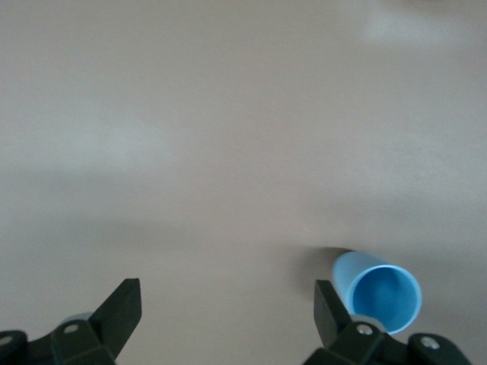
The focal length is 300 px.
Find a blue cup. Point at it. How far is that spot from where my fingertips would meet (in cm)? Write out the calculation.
Where the fingertips would meet: at (227, 297), depth ≈ 16.4 cm
Blue cup: at (376, 289), depth ≈ 37.3 cm
Ahead = object depth - fingertip depth = 37.3 - 16.4 = 20.9 cm
Right of the fingertips ≈ 17.6 cm
Down from the fingertips ≈ 7.0 cm
Distance = √(ahead² + right² + down²) = √(20.9² + 17.6² + 7.0²) = 28.2 cm
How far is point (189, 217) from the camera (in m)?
0.414
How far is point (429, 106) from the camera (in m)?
0.398
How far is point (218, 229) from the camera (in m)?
0.413
